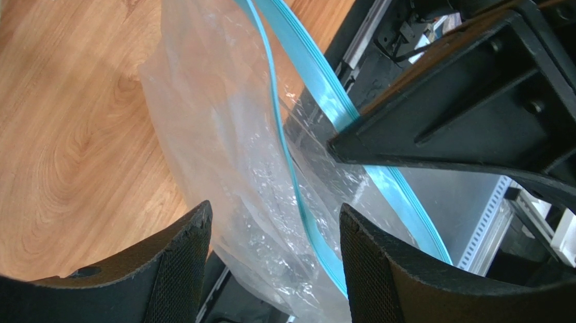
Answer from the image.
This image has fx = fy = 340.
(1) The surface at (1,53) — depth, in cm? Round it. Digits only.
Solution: 26
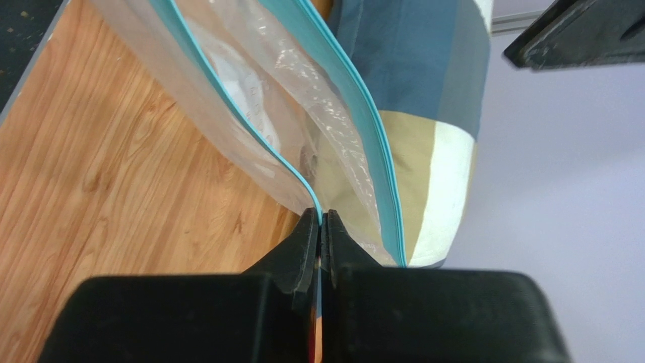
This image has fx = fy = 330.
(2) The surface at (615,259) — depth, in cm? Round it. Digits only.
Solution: 57
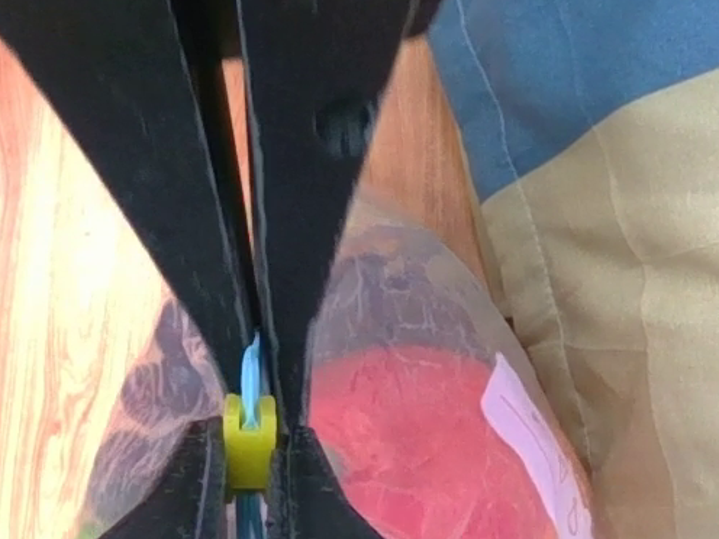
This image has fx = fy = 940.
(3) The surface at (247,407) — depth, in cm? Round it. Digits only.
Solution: 14
